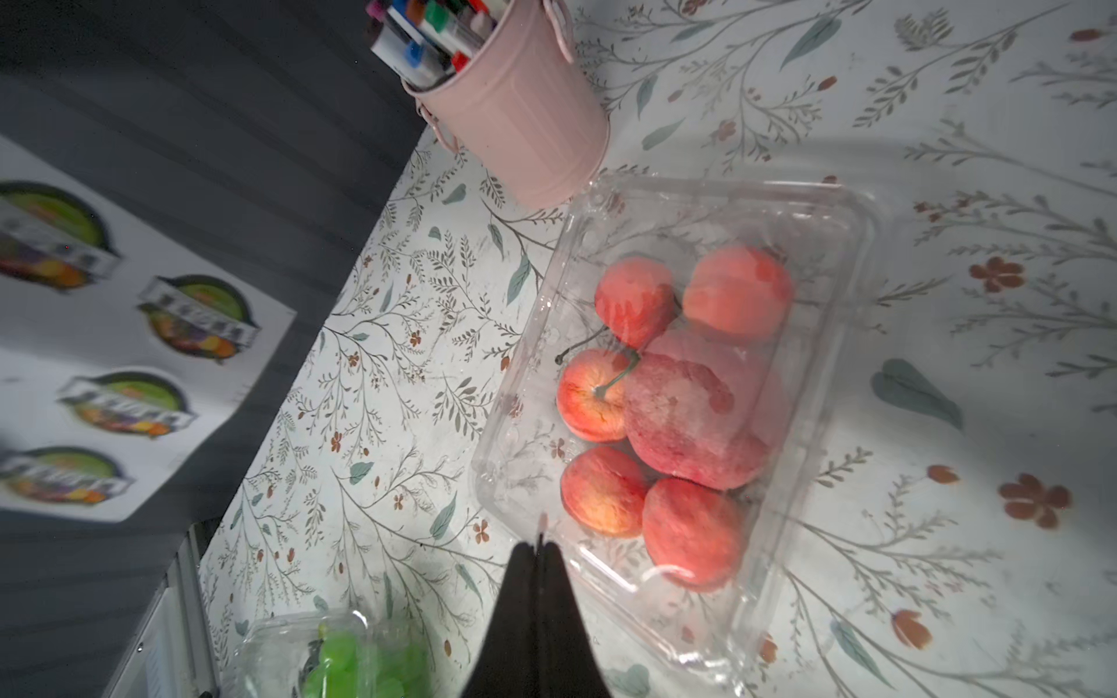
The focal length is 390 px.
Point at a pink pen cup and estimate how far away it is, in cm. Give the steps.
Position in the image: (518, 105)
Opposite edges: (482, 47), (586, 182)
Span in pixels = sqrt((586 - 482)**2 + (182 - 47)**2) = 170 px
Physical span ~ 10.7 cm
Distance = focal length * physical span / span in pixels = 390 * 10.7 / 170 = 24.5 cm
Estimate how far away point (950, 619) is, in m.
0.140
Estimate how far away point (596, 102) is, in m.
0.269
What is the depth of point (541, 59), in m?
0.220
